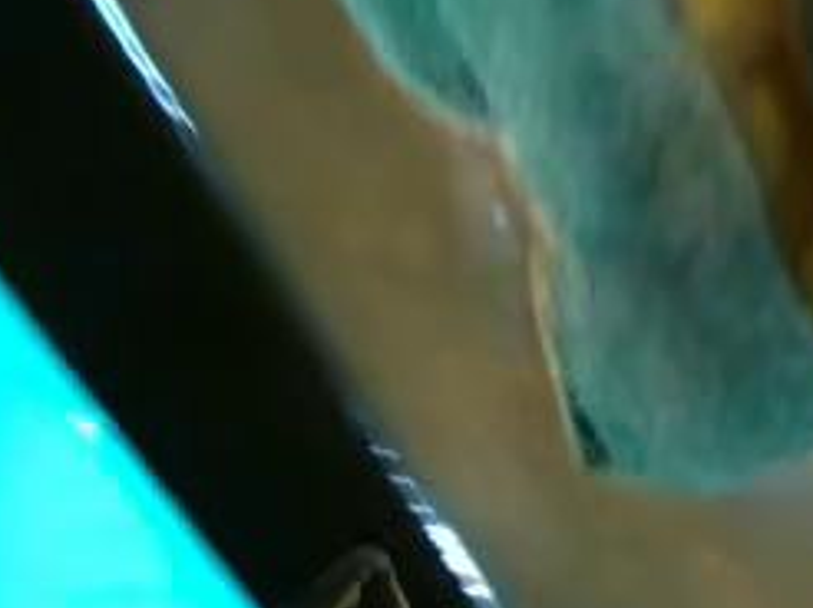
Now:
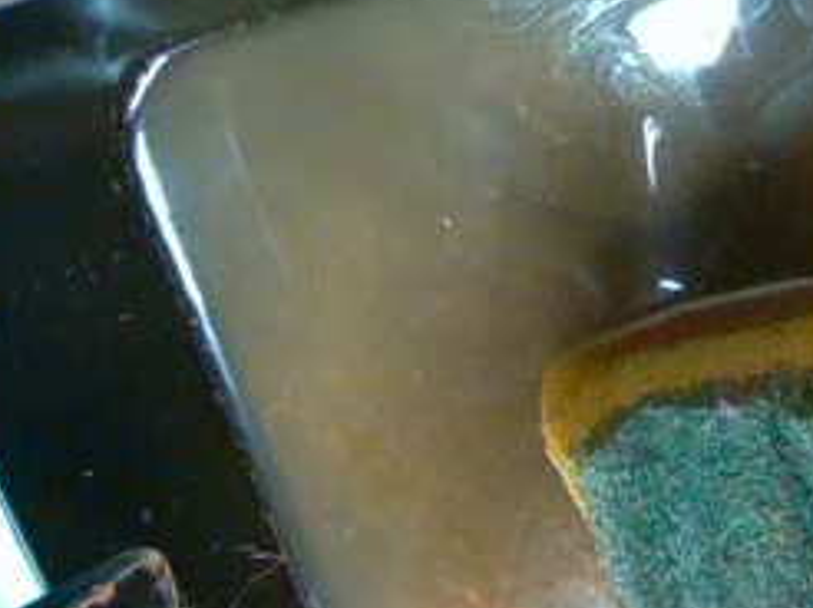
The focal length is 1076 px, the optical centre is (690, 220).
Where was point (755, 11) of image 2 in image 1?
out of view
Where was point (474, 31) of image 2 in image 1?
out of view
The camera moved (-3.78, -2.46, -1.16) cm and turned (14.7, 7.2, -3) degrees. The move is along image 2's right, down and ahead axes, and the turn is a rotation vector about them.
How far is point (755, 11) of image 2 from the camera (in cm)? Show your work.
In image 1: out of view, so can't triangulate
Estimated depth ≈ 14.2 cm
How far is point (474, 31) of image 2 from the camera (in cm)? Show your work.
In image 1: out of view, so can't triangulate
Estimated depth ≈ 14.7 cm
